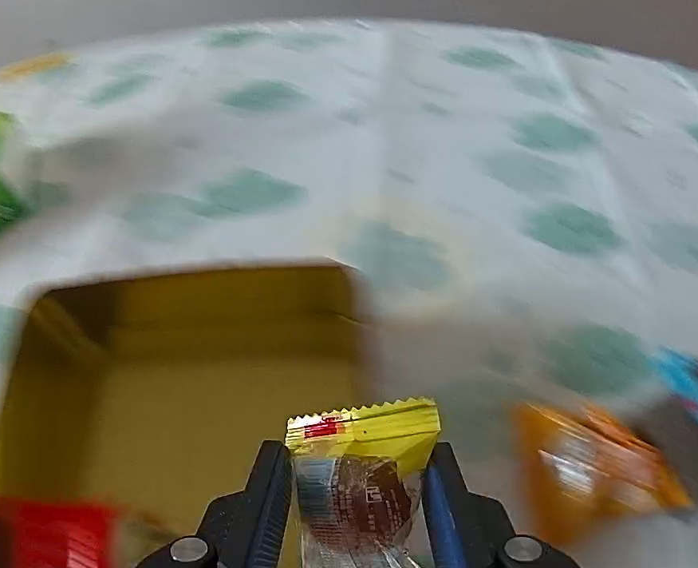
**How far into the scene is the yellow-edged snack packet at (364, 520), counting from the camera? (in cm) Leave out the unit.**
10.6

**How far into the scene is the red packet at (57, 546), counting from the camera? (in cm) Leave out the unit.**
16.3

**How far into the scene is the open box at (170, 364), counting from the camera? (in cm) Leave out the unit.**
24.5

**How far into the scene is the spot at (475, 175), counting from the camera? (in cm) Leave out the unit.**
31.6

**How far into the scene is the orange packet at (600, 474), counting from the camera? (in cm) Leave out the unit.**
17.5

